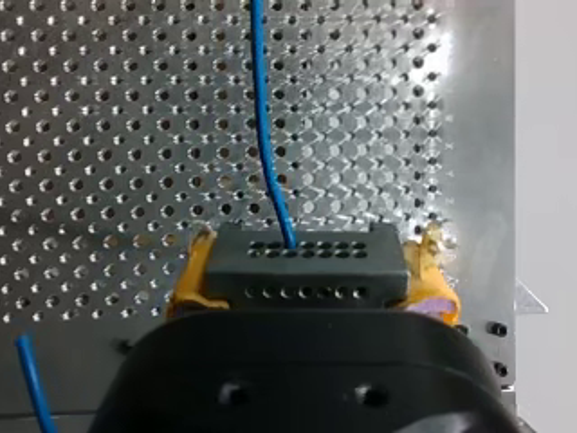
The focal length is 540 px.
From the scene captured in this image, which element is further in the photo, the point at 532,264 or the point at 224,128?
the point at 532,264

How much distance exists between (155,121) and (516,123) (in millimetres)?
261

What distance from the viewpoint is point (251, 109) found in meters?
0.38

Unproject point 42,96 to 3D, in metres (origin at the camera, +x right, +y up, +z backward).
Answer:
(-0.168, 0.082, -0.376)

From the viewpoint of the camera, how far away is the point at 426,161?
389 millimetres

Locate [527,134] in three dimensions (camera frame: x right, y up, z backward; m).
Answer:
(0.177, 0.061, -0.398)

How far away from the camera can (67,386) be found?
383mm

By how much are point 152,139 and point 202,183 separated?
0.150 feet

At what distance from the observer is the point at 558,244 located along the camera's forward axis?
406 millimetres

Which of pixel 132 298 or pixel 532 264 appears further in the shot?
pixel 532 264

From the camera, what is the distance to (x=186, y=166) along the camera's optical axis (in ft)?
1.25

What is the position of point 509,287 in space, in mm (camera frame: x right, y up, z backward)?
(163, -53, -395)

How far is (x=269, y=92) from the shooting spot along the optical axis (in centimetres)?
38.1

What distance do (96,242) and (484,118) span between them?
0.950ft

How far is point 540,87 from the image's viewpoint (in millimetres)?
396

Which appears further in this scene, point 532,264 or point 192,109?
point 532,264

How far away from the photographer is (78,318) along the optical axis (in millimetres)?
381

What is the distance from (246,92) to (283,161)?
0.179ft

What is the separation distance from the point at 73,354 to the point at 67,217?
0.315 feet

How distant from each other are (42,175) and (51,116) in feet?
0.13

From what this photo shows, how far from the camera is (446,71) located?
38.7 centimetres
